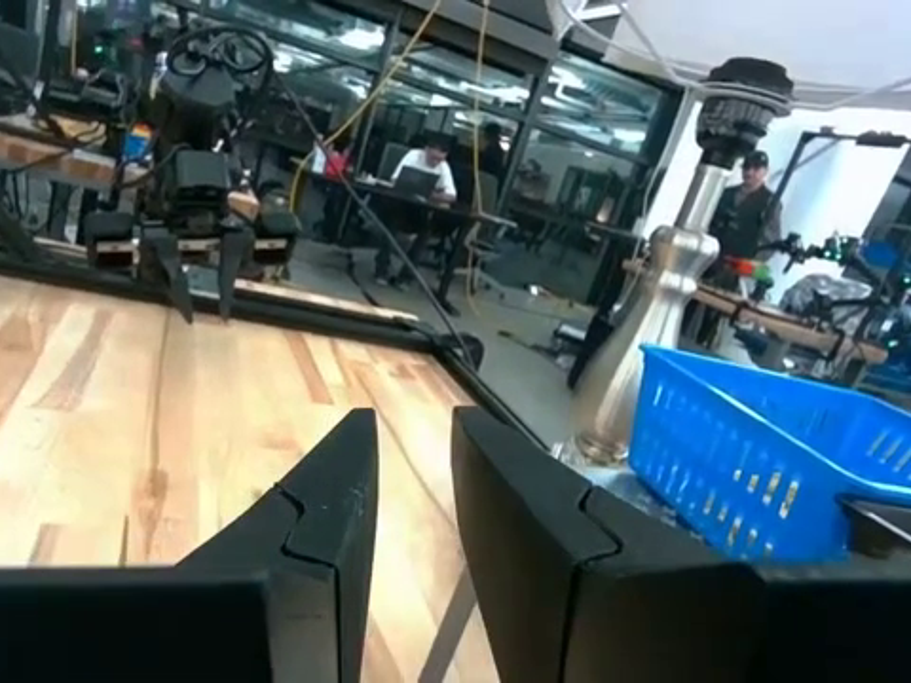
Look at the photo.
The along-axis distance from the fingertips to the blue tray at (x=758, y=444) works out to 3.8 inches.
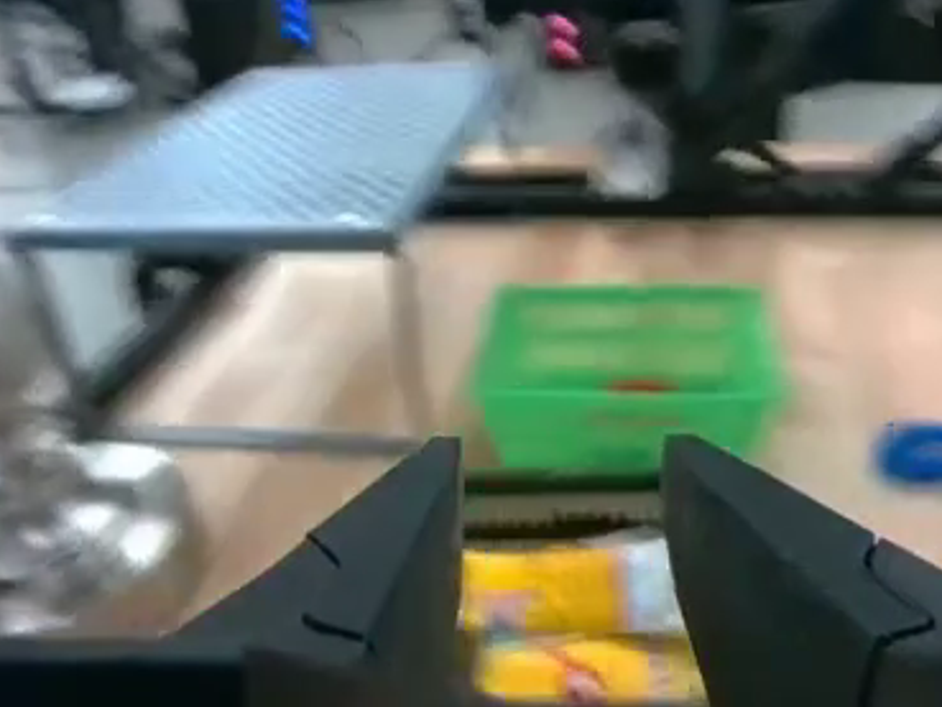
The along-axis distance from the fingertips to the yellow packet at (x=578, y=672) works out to 5.1 inches.
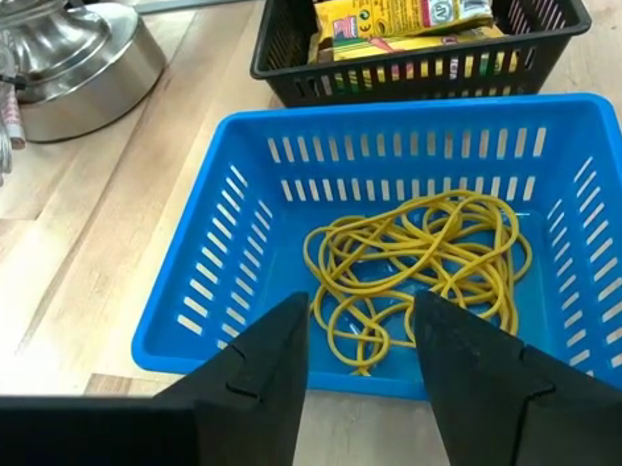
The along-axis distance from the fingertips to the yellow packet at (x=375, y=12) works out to 6.4 inches.
